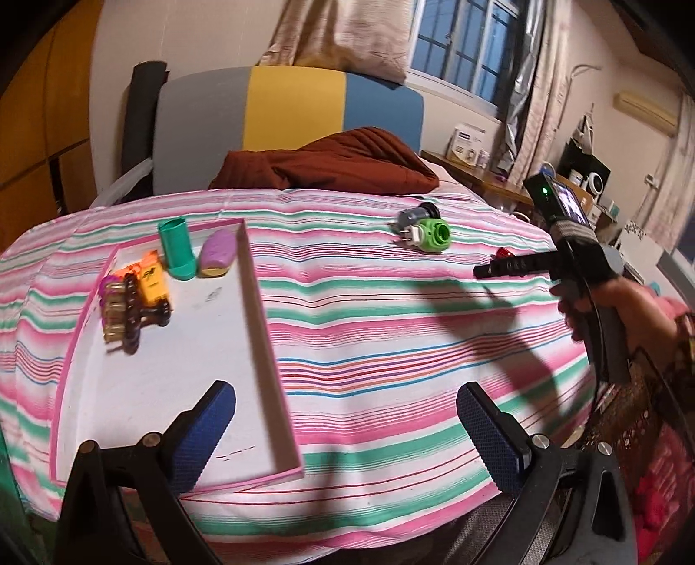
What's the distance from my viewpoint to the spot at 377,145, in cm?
approximately 62 centimeters
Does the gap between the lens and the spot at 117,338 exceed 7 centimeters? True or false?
true
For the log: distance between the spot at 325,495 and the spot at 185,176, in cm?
approximately 109 centimeters
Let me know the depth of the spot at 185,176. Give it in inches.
approximately 32 inches
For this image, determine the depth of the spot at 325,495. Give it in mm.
approximately 137 millimeters
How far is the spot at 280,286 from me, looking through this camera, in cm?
approximately 27 centimeters
